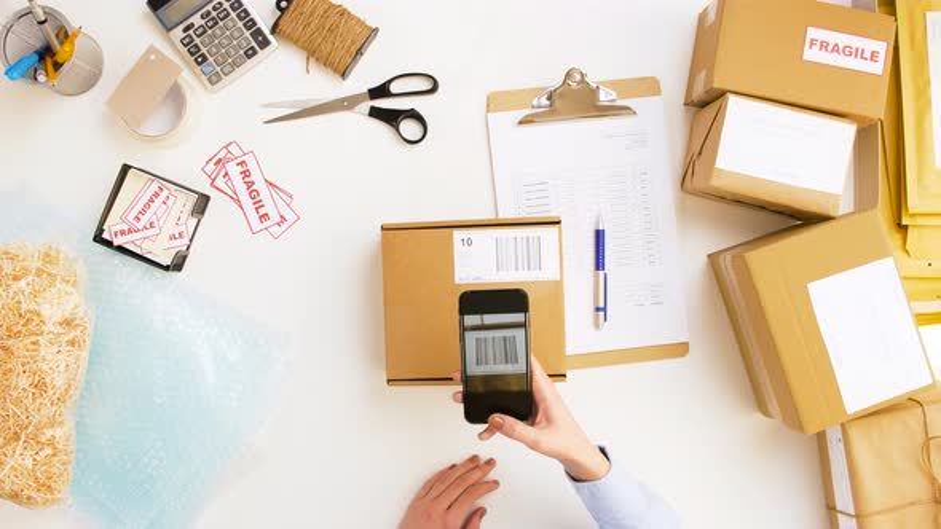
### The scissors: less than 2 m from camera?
Yes

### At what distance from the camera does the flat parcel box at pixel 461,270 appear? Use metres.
Around 0.886 m

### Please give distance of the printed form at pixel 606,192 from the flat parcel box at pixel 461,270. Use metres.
Around 0.209 m

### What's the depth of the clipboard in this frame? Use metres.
Around 0.963 m

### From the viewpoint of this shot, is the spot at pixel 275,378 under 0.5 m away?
No

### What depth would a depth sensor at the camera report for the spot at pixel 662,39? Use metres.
Around 0.977 m

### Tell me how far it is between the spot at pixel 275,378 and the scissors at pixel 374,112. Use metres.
Around 0.331 m

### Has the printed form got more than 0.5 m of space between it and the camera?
Yes

